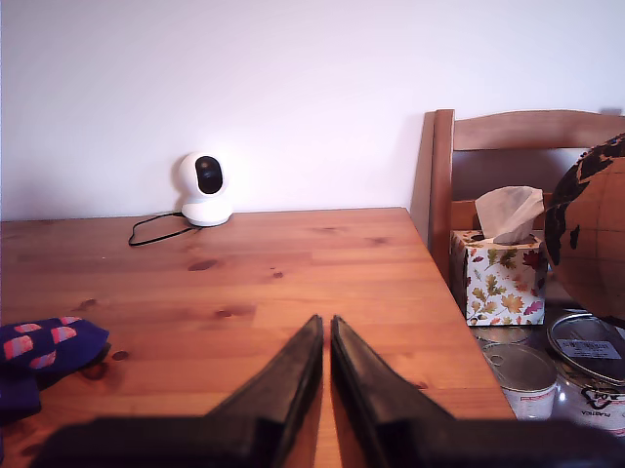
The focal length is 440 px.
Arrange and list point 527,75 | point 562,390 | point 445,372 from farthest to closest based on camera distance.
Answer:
point 527,75 → point 562,390 → point 445,372

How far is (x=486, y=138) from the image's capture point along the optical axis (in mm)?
752

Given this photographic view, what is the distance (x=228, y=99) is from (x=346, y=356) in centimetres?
70.9

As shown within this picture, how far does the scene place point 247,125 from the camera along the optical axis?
0.763 meters

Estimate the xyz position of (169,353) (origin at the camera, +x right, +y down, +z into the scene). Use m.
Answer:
(-0.135, 0.108, 0.403)

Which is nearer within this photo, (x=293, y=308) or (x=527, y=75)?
(x=293, y=308)

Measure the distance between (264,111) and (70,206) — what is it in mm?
395

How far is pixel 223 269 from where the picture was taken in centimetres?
55.5

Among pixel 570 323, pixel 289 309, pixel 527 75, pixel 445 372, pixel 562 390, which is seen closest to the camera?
pixel 445 372

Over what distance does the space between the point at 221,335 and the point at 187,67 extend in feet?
1.599

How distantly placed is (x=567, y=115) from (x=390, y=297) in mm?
495

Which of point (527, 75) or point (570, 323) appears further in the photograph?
point (527, 75)

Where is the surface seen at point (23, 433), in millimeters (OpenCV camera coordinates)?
(-212, 144, 319)

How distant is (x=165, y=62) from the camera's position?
0.719 meters

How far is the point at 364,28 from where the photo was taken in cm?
70.2

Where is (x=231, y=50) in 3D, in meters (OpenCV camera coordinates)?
(-0.138, -0.294, 0.713)

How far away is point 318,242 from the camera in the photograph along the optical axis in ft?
2.084

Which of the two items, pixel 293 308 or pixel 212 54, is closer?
pixel 293 308

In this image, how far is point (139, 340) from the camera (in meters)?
0.420

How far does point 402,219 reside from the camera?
722mm

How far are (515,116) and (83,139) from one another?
2.393 ft

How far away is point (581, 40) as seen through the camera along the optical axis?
0.708 m

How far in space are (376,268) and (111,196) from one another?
1.714 ft
